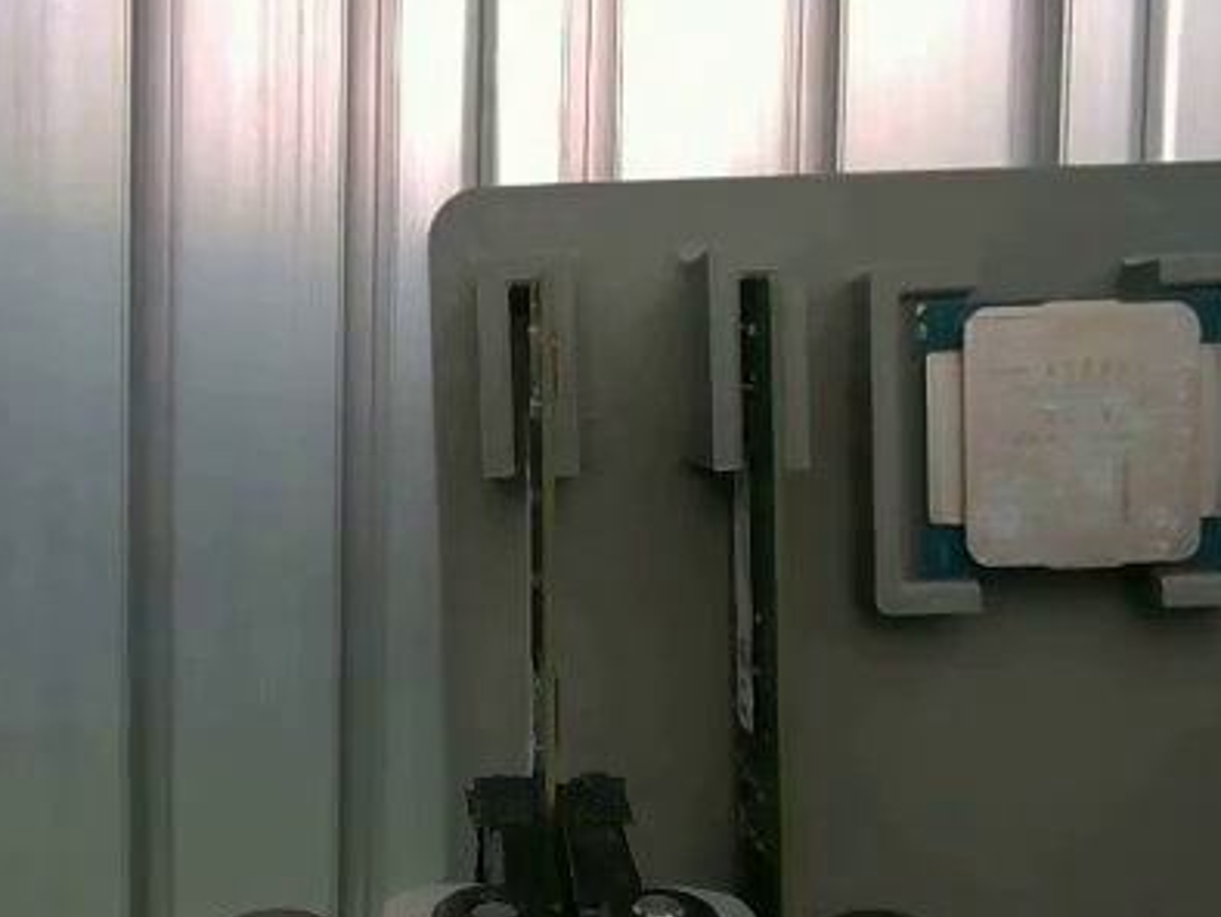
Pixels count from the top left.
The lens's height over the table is 9 in.
